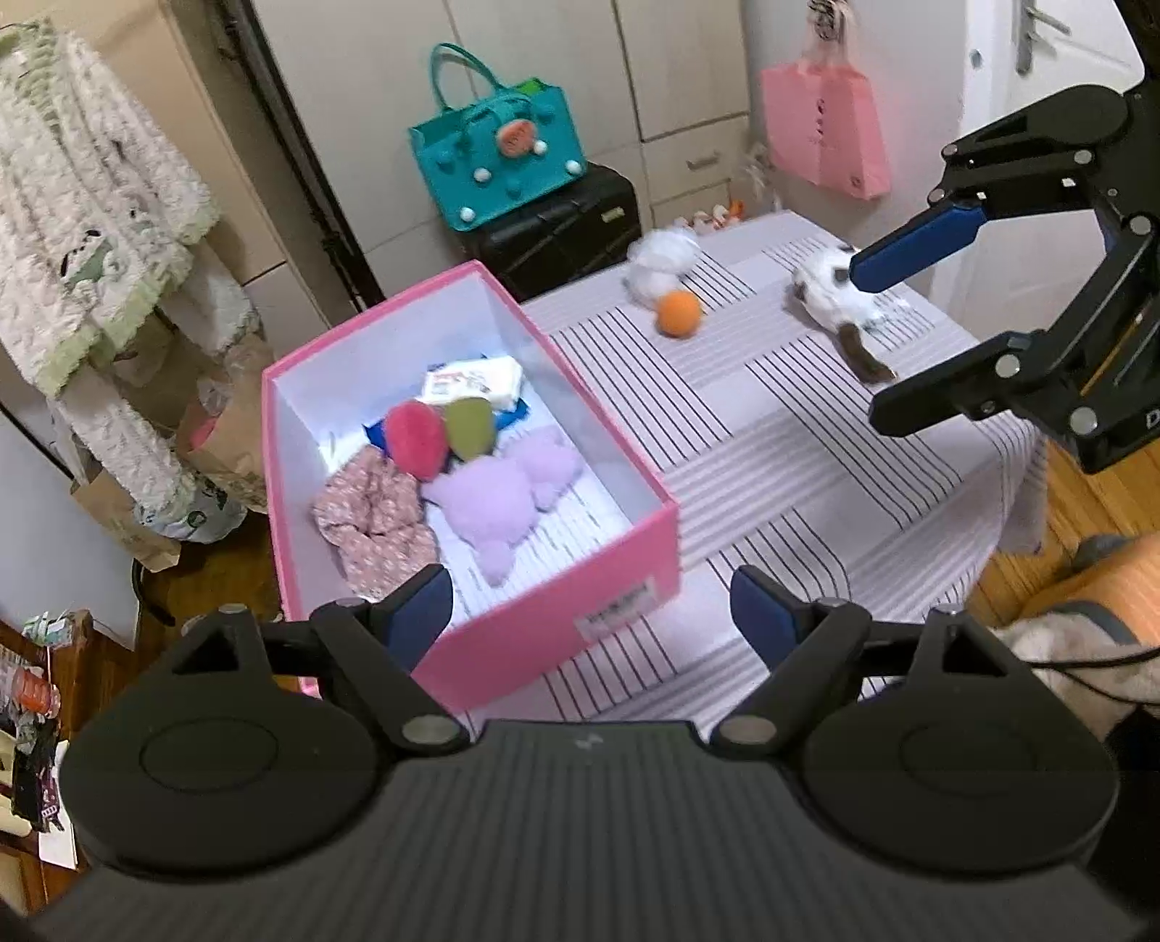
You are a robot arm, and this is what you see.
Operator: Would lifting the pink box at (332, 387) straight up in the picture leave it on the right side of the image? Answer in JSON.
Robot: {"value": "no"}
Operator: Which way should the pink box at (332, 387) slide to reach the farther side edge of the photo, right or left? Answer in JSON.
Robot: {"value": "right"}
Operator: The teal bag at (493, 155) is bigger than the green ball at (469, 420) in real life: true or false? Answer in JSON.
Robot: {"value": "true"}
